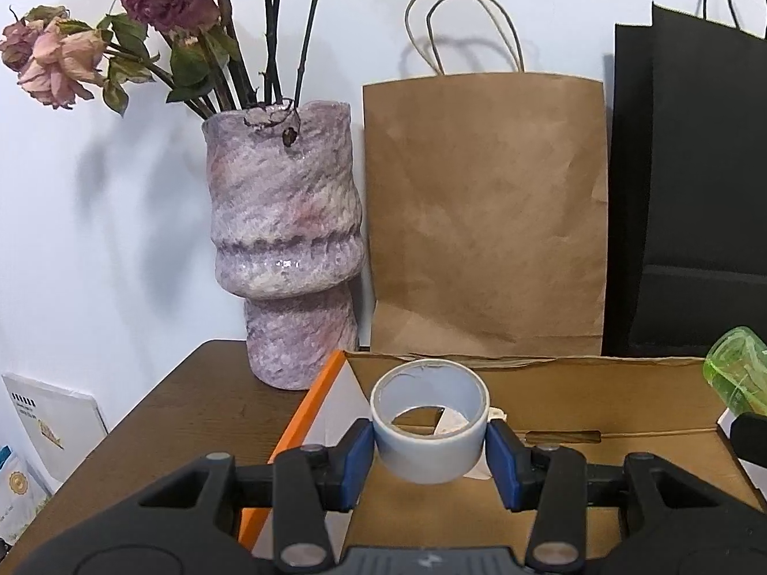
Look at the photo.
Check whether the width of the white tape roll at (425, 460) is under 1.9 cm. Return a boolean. False
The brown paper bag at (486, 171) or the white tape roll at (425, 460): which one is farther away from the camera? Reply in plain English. Between the brown paper bag at (486, 171) and the white tape roll at (425, 460), the more distant from the lens is the brown paper bag.
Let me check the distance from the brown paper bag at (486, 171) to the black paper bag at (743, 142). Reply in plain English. Between the brown paper bag at (486, 171) and the black paper bag at (743, 142), the distance is 20.8 cm.
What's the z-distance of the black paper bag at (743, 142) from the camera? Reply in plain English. The camera sees the black paper bag at (743, 142) at a depth of 23.8 cm.
